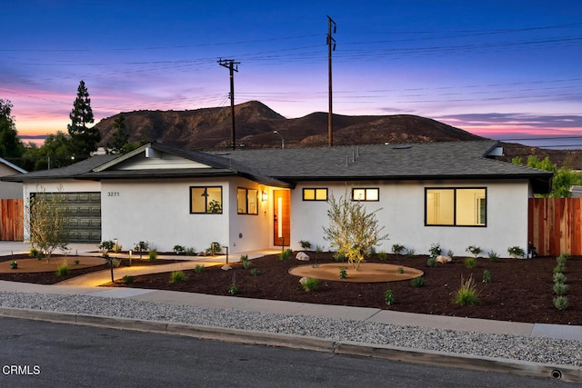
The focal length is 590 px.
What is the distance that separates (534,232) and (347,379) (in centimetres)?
1628

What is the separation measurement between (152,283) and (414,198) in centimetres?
1059

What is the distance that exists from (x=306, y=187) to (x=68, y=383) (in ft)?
55.2

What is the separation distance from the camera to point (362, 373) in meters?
7.11

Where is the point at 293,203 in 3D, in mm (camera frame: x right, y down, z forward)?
(89, 355, 22953)

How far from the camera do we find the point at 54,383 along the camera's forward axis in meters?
6.42

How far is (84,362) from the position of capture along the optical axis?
7375 millimetres

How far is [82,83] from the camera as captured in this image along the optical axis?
7706 centimetres

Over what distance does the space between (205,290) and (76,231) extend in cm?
1487

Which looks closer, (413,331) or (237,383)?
(237,383)

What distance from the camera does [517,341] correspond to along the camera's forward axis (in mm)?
8336

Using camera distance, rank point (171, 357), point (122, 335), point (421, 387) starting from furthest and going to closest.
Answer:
point (122, 335), point (171, 357), point (421, 387)

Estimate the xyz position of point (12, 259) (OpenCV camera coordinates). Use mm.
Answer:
(-9214, 2164, 19422)

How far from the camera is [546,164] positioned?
4006 centimetres

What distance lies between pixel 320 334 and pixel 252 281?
5701mm

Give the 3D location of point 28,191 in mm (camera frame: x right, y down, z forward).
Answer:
(-11924, -124, 26703)

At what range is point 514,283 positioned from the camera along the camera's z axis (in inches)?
540

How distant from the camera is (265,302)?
11.7 metres

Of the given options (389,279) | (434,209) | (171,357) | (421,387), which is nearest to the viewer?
(421,387)

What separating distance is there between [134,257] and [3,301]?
8.52 meters

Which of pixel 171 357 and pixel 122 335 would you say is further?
pixel 122 335

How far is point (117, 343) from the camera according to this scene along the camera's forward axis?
860 cm
